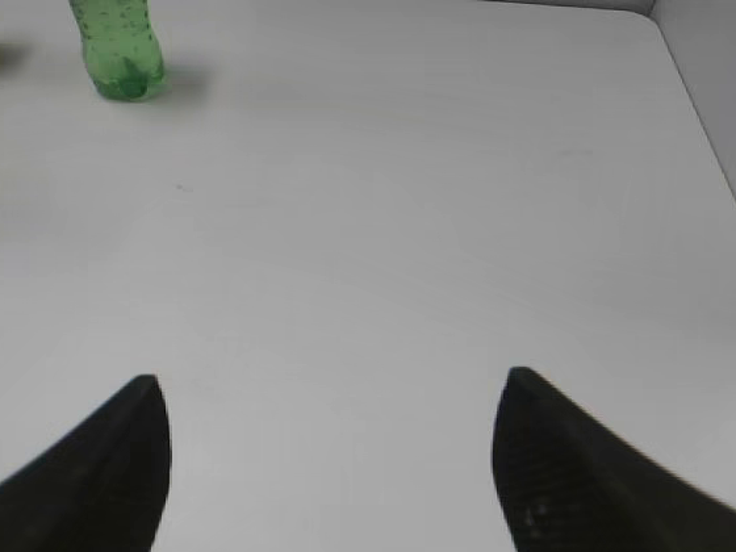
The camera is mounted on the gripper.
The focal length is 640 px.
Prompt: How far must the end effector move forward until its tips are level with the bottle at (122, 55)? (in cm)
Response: About 42.0 centimetres

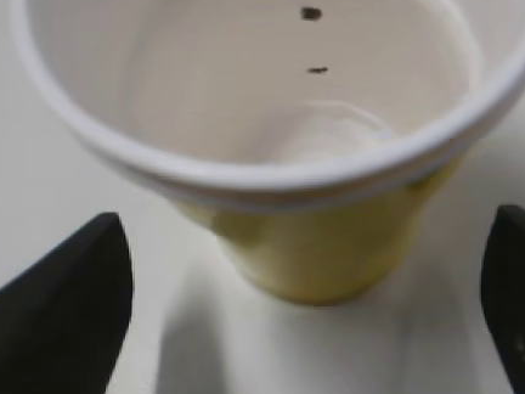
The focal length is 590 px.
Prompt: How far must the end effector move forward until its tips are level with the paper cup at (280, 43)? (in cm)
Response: About 3.1 centimetres

